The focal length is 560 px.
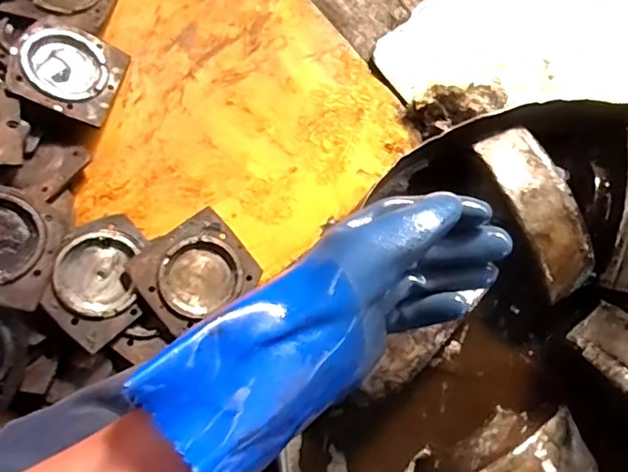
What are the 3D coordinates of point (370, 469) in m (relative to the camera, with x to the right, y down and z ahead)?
(0.050, 0.205, 0.502)

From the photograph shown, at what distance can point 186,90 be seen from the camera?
3.302 ft

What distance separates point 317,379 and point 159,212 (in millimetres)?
698

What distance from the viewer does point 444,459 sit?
0.475m

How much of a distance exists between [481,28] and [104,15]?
2.304ft

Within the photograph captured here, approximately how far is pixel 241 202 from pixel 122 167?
0.225m

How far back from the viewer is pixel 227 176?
951mm

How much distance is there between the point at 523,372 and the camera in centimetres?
52.1

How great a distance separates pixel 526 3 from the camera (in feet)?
3.347

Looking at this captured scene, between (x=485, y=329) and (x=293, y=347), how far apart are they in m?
0.292

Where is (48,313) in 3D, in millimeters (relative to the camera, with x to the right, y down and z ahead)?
(-376, 108, 834)

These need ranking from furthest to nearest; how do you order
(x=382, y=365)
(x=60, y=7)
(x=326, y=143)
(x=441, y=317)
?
(x=60, y=7) > (x=326, y=143) > (x=382, y=365) > (x=441, y=317)

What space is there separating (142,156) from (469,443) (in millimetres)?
740

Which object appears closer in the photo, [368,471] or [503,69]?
[368,471]

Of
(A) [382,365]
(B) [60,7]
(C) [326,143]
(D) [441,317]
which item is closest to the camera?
(D) [441,317]

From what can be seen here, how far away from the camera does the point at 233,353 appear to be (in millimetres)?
278

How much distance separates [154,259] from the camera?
869 mm

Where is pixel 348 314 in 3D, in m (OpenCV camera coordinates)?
(0.019, 0.042, 0.307)

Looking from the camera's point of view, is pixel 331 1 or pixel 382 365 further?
pixel 331 1

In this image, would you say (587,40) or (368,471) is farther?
(587,40)

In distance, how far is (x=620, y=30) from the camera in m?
1.014

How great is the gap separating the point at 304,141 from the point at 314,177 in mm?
66

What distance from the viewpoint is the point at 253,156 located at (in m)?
0.956
